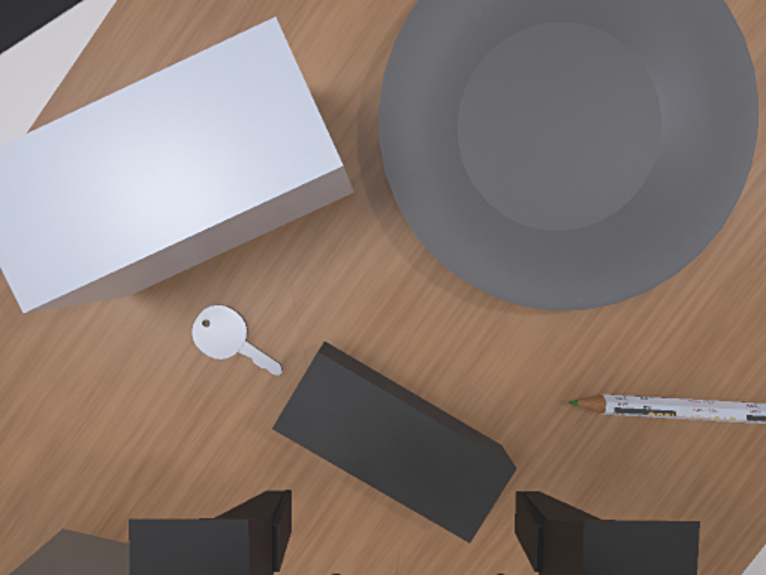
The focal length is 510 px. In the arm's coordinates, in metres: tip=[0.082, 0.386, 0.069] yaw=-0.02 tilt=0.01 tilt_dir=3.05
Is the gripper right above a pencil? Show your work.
Pencil: pixel (675, 408)
Spot straight below the gripper: (396, 427)
Offset right in the image ~ 0.138 m
Offset up in the image ~ 0.005 m
Image right, in the arm's axes = (cos(yaw), sin(yaw)) = (cos(-0.02), sin(-0.02)) = (1.000, -0.020)
Image up, in the arm's axes = (-sin(yaw), cos(yaw)) = (0.020, 1.000)
Move = offset right * image right + offset up * image up = 0.138 * (1.000, -0.020) + 0.005 * (0.020, 1.000) = (0.138, 0.002) m
Target = tip + move = (0.082, 0.386) + (0.138, 0.002) = (0.220, 0.388) m
Distance to move = sqrt(0.138**2 + 0.002**2) = 0.138 m
Lined up (within 0.02 m)? 0.138 >= 0.02, so no
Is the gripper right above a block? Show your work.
Block: pixel (395, 442)
Spot straight below the gripper: (396, 427)
Offset right in the image ~ 0.000 m
Offset up in the image ~ -0.007 m
Image right, in the arm's axes = (cos(yaw), sin(yaw)) = (cos(-0.02), sin(-0.02)) = (1.000, -0.020)
Image up, in the arm's axes = (-sin(yaw), cos(yaw)) = (0.020, 1.000)
Move = offset right * image right + offset up * image up = 0.000 * (1.000, -0.020) + (-0.007) * (0.020, 1.000) = (0.000, -0.007) m
Target = tip + move = (0.082, 0.386) + (0.000, -0.007) = (0.082, 0.379) m
Distance to move = sqrt(0.000**2 + (-0.007)**2) = 0.007 m
Lined up (within 0.02 m)? 0.007 < 0.02, so yes
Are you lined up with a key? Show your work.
Key: pixel (229, 337)
Spot straight below the gripper: (396, 427)
Offset right in the image ~ -0.082 m
Offset up in the image ~ 0.035 m
Image right, in the arm's axes = (cos(yaw), sin(yaw)) = (cos(-0.02), sin(-0.02)) = (1.000, -0.020)
Image up, in the arm's axes = (-sin(yaw), cos(yaw)) = (0.020, 1.000)
Move = offset right * image right + offset up * image up = -0.082 * (1.000, -0.020) + 0.035 * (0.020, 1.000) = (-0.081, 0.037) m
Target = tip + move = (0.082, 0.386) + (-0.081, 0.037) = (0.001, 0.423) m
Distance to move = sqrt((-0.081)**2 + 0.037**2) = 0.089 m
Lined up (within 0.02 m)? 0.089 >= 0.02, so no
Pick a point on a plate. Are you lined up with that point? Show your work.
Plate: pixel (567, 141)
Spot straight below the gripper: (396, 427)
Offset right in the image ~ 0.082 m
Offset up in the image ~ 0.134 m
Image right, in the arm's axes = (cos(yaw), sin(yaw)) = (cos(-0.02), sin(-0.02)) = (1.000, -0.020)
Image up, in the arm's axes = (-sin(yaw), cos(yaw)) = (0.020, 1.000)
Move = offset right * image right + offset up * image up = 0.082 * (1.000, -0.020) + 0.134 * (0.020, 1.000) = (0.085, 0.132) m
Target = tip + move = (0.082, 0.386) + (0.085, 0.132) = (0.167, 0.518) m
Distance to move = sqrt(0.085**2 + 0.132**2) = 0.157 m
Lined up (within 0.02 m)? 0.157 >= 0.02, so no
